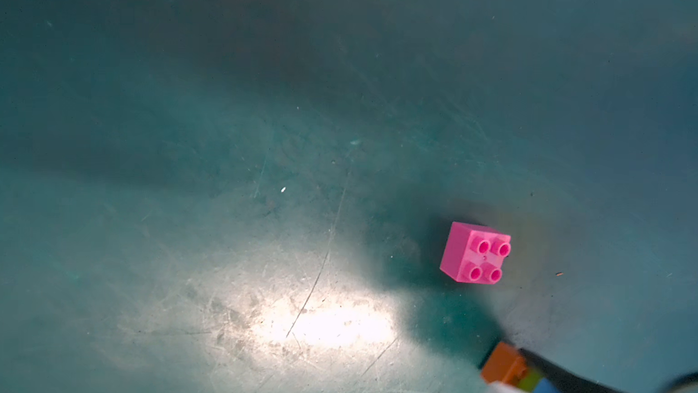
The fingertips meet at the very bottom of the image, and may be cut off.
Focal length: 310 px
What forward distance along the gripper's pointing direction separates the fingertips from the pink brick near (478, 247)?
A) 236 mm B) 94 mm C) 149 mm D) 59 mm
B
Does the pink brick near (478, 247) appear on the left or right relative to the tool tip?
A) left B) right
B
